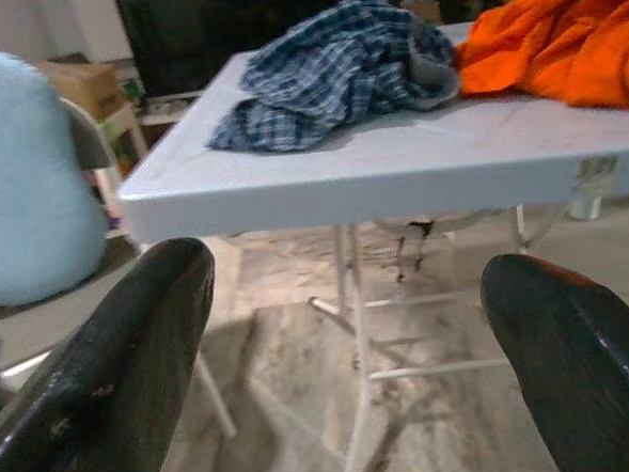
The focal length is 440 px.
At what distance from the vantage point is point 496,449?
876 mm

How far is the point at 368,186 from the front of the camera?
338 mm

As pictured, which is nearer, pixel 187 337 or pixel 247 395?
pixel 187 337

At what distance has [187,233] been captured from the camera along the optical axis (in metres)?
0.355

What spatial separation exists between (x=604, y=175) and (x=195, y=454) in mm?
933

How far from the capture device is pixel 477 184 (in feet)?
1.102

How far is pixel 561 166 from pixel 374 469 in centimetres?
76.3

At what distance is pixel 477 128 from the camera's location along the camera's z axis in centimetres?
39.2

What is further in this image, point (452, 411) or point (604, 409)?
point (452, 411)

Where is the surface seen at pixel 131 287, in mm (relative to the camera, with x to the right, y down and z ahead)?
(-30, 9, 72)

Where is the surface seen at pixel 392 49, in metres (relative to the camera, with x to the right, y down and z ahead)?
(0.079, -0.187, 0.434)

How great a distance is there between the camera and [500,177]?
334 millimetres

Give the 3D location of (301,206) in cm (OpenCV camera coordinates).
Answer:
(-0.9, -2.3, 34.5)

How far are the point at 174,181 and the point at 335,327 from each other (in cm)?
90.7

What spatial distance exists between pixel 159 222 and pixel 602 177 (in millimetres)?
350

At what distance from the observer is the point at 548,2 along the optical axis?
436mm

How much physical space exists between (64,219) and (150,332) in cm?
87.7

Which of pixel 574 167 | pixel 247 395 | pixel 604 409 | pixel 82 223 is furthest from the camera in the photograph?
pixel 247 395

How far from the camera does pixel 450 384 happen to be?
1011 millimetres

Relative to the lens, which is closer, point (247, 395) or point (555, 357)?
point (555, 357)

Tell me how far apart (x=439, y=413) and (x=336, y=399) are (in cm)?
23.2

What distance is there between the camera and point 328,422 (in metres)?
0.972

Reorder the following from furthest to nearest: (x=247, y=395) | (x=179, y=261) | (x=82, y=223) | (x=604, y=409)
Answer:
(x=247, y=395), (x=82, y=223), (x=179, y=261), (x=604, y=409)
